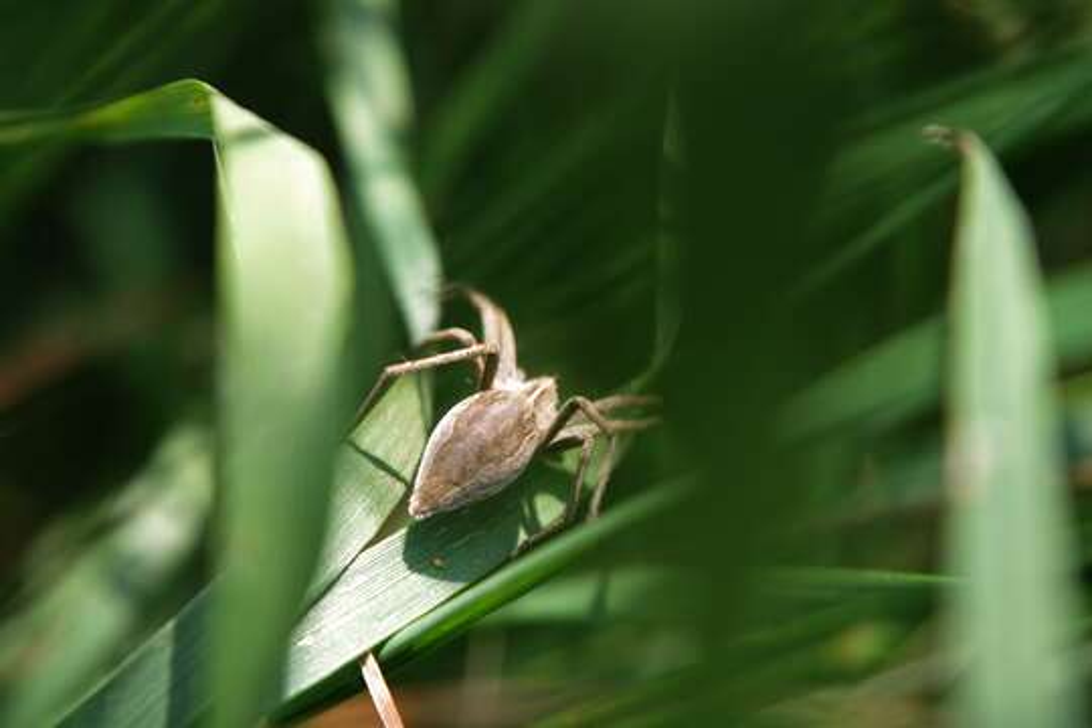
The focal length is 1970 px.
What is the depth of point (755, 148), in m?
0.063
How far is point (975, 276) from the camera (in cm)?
10.1
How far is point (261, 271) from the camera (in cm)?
8.7
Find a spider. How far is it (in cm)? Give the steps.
Location: (504, 423)
Endpoints: (375, 385), (613, 456)
Span in pixels = sqrt((613 - 375)^2 + (456 - 385)^2) = 248 px
Actual span: about 1.5 cm
Depth = focal length * actual span / span in pixels = 1970 * 1.5 / 248 = 11.9 cm
